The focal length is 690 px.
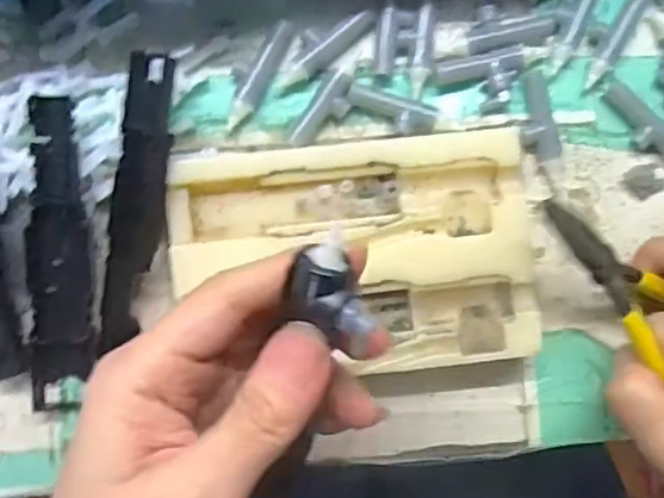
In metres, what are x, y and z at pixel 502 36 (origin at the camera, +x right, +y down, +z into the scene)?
(0.070, -0.088, 0.283)

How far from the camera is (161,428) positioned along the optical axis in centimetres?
18.0

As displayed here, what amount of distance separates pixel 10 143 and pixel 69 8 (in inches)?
2.33

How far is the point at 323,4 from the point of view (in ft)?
0.951

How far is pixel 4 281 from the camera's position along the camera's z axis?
0.891 feet

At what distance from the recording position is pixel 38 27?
28.4cm

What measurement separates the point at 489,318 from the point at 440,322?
0.020 m

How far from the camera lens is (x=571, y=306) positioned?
0.284m

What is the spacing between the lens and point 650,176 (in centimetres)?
28.3

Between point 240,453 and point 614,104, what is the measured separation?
21.5 cm

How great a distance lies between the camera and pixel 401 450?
28.3 centimetres

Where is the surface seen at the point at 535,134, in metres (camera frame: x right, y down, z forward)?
(0.083, -0.047, 0.280)

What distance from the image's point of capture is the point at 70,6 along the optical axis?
0.282m

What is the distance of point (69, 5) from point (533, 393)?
9.67 inches

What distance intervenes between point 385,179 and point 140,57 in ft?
0.338

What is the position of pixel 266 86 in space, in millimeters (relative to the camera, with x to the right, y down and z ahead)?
(-26, -66, 282)

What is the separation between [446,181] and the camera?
27.2 cm

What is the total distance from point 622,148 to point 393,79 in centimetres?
10.2
